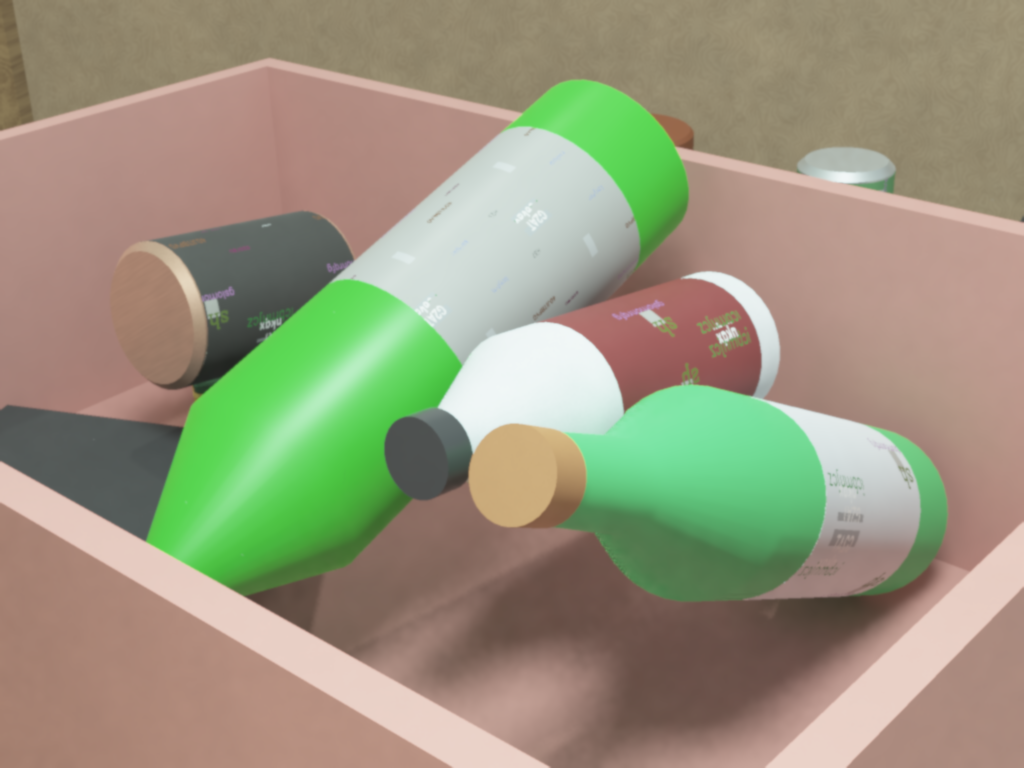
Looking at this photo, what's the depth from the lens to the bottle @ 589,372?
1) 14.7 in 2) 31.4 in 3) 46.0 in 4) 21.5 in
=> 4
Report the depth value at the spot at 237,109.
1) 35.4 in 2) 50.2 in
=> 1
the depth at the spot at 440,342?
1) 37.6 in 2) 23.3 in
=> 2
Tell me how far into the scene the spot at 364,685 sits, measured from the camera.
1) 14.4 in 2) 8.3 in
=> 1
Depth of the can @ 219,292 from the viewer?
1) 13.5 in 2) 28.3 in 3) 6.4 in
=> 2
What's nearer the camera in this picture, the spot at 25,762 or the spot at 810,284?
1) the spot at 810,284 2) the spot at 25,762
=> 2
